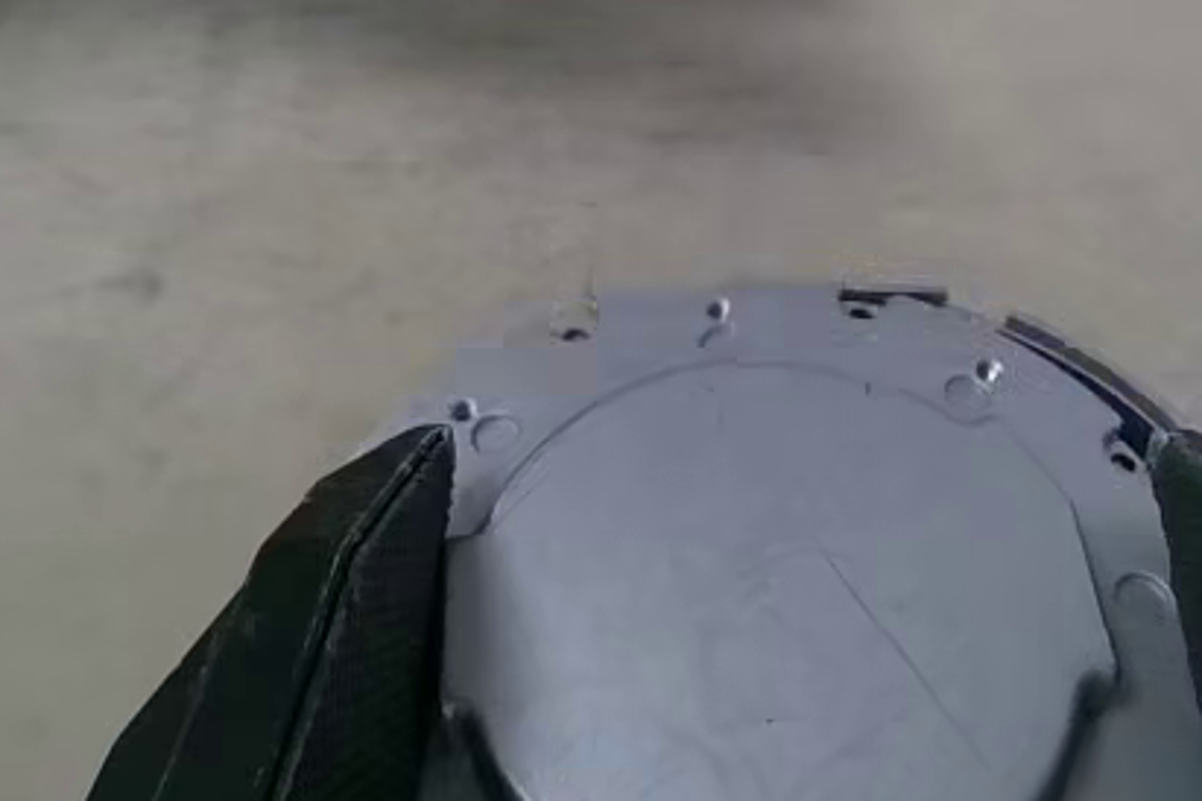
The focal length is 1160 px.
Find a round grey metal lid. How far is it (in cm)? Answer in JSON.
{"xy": [779, 659], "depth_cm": 9.1}
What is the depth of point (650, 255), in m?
0.17
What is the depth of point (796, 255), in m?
0.17
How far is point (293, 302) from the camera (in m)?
0.17
